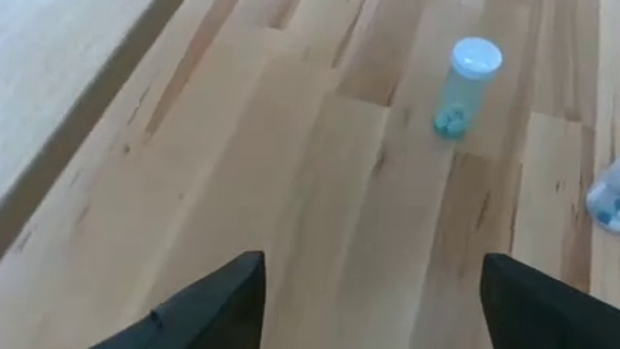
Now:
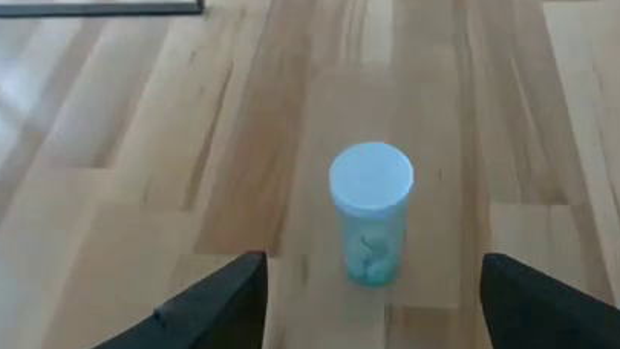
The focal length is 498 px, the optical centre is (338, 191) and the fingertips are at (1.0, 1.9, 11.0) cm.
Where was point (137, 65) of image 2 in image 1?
out of view
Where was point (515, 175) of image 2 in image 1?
[551, 99]
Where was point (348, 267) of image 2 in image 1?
[435, 122]
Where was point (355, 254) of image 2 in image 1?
[447, 109]
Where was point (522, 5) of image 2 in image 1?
out of view
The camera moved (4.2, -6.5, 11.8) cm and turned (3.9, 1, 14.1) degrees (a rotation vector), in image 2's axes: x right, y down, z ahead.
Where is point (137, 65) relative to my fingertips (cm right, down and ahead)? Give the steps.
Same point in image 1: out of view, so can't triangulate
Depth by eye ≈ 28.5 cm
Right of the camera = (x - centre x) × depth / focal length = (137 - 338) × 28.5 / 498 = -11.5 cm
Down from the camera = (y - centre y) × depth / focal length = (65 - 191) × 28.5 / 498 = -7.2 cm
From the fingertips = (right, down, depth) - fingertips = (-11.5, -7.2, 28.5) - (1.0, 1.9, 11.0) = (-12.5, -9.1, 17.5) cm
Between the fingers? no
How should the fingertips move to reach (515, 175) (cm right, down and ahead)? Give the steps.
Same point in image 1: (551, 99)
Lens distortion: small
Without the rotation = (551, 99) rotated by (-3.9, -1, -14.1) degrees = (514, 87)
Disparity in y = 87 - 175 = -88 px
Pixels from centre = 87 - 191 = -104 px
Depth = (focal length × move down - pixels from centre × move ahead) / disparity = (498 × (-6.5) - (-104) × 11.8) / (-88) = (-3237 - (-1227.2)) / (-88) = -2009.8 / (-88) = 22.8 cm
Right of the camera = (x - centre x) × depth / focal length = (515 - 338) × 22.8 / 498 = 8.1 cm
Down from the camera = (y - centre y) × depth / focal length = (175 - 191) × 22.8 / 498 = -0.7 cm
From the fingertips = (right, down, depth) - fingertips = (8.1, -0.7, 22.8) - (1.0, 1.9, 11.0) = (7.1, -2.6, 11.8) cm
Between the fingers? no
